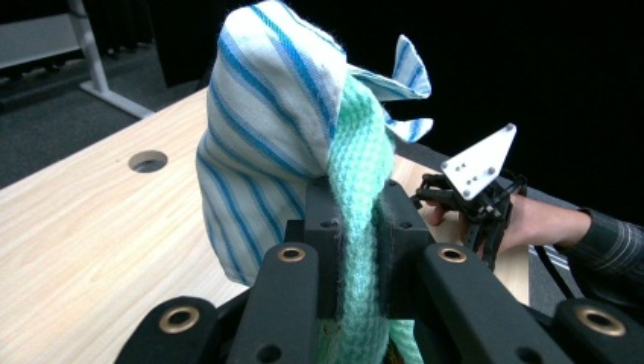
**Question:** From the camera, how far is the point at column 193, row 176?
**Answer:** 44.9 cm.

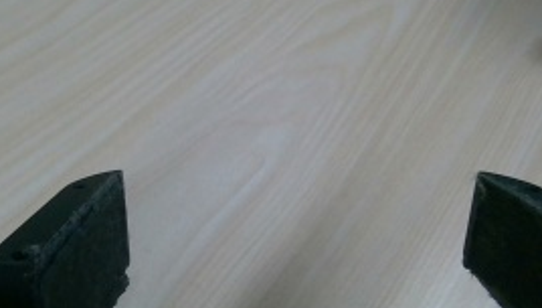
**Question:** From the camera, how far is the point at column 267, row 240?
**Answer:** 17.4 cm.

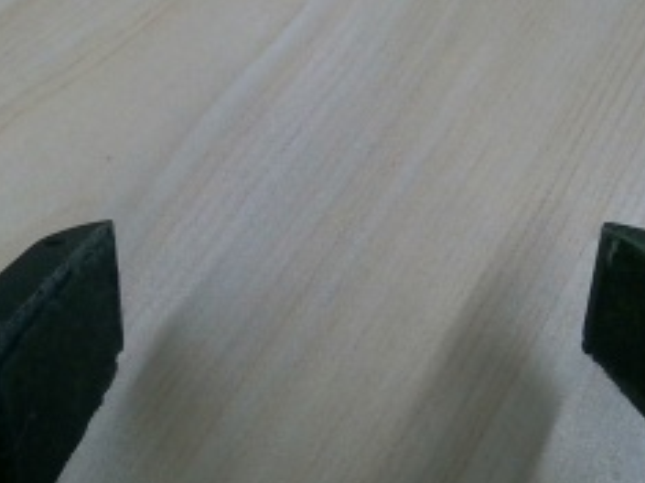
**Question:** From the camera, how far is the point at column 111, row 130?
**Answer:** 13.0 cm.

